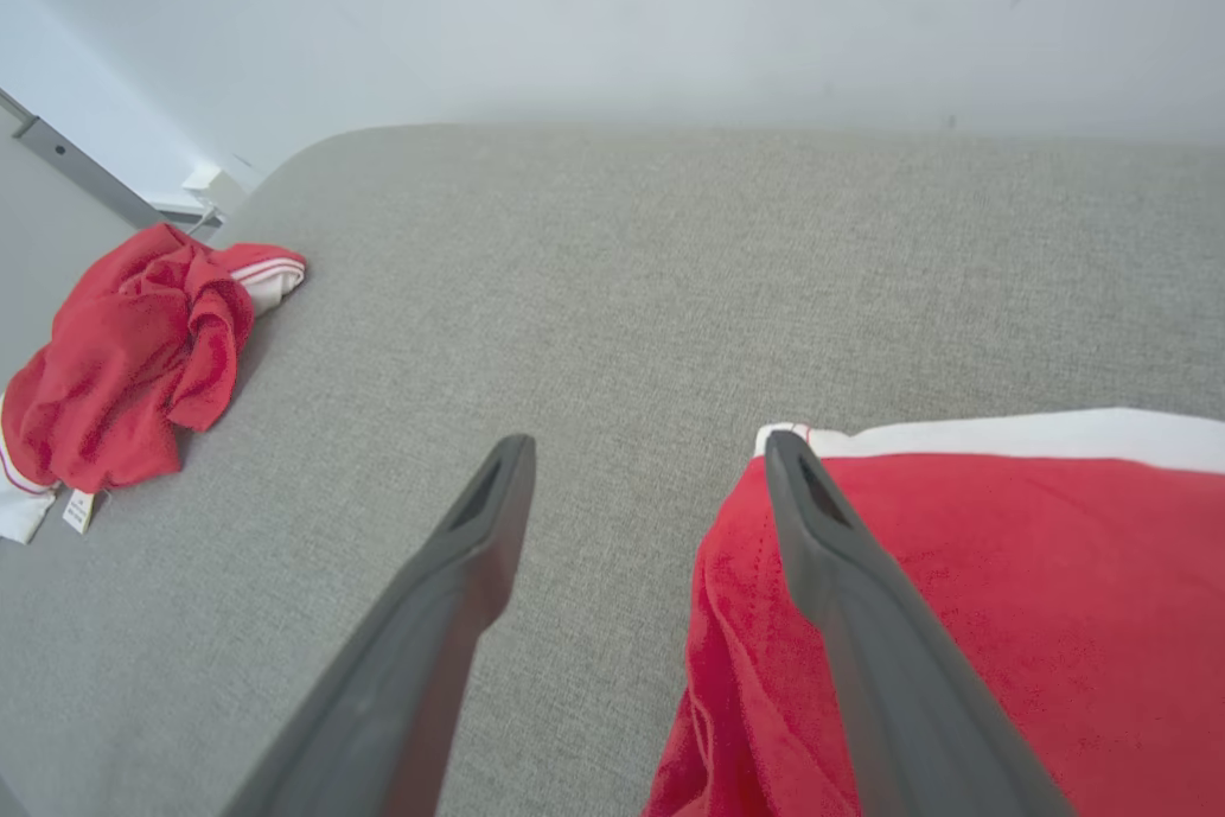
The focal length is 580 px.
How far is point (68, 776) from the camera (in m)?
0.270
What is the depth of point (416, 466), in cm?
26.0
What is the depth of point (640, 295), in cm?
26.9
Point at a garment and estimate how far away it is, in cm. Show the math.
Location: (128, 380)
Edges: (51, 338), (181, 426)
Span in the image = √((181 - 51)² + (426 - 338)²) = 157 px
Real span ≈ 7.9 cm
Depth = focal length · real span / span in the image = 580 · 7.9 / 157 = 29.2 cm
